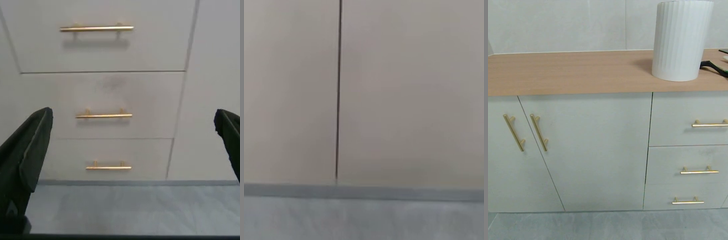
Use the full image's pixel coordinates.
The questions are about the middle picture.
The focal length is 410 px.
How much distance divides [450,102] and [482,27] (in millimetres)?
129

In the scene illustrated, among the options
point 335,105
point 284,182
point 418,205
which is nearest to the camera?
point 335,105

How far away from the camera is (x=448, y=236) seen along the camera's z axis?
2.730 ft

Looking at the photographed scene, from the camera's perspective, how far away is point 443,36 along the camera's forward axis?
1.808 feet

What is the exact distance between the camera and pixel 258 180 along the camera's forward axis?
2.455 feet

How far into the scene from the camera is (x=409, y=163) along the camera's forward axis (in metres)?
0.728

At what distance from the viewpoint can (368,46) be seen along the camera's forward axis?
0.556 metres

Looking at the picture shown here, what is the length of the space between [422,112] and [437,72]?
7.8 cm

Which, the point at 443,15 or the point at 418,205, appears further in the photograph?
the point at 418,205

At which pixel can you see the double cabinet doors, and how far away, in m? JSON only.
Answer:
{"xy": [334, 30], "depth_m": 0.537}

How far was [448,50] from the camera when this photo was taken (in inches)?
22.33

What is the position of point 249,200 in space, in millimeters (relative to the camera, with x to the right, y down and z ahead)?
(-251, 176, 853)

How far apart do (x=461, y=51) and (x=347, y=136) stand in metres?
0.227

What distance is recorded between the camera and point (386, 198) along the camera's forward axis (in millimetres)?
881

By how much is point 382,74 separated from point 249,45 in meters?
0.193

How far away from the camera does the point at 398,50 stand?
22.18 inches

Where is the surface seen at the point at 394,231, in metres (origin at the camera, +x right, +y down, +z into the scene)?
(0.059, 0.228, 0.831)

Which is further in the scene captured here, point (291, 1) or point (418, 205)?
point (418, 205)
